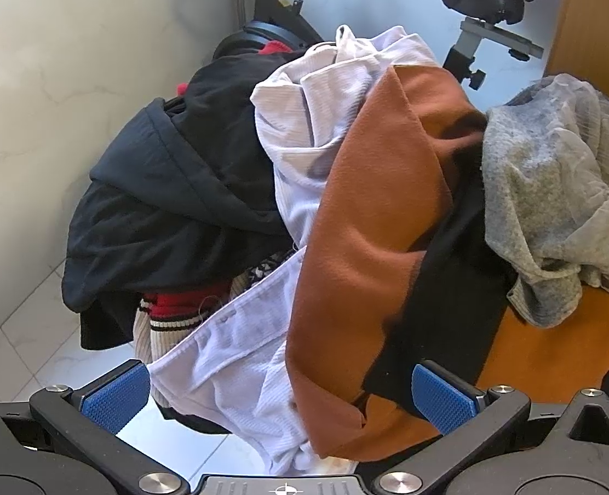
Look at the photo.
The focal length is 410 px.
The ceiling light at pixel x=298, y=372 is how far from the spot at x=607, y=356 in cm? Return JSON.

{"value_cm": null}

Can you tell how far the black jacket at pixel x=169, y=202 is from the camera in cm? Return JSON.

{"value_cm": 47.7}

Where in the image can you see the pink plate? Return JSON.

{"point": null}

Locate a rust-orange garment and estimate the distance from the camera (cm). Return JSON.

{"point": [371, 235], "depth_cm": 41.1}

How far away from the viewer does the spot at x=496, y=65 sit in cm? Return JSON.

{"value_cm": 91.6}

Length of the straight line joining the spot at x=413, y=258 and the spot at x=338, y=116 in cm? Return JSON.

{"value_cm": 19.2}

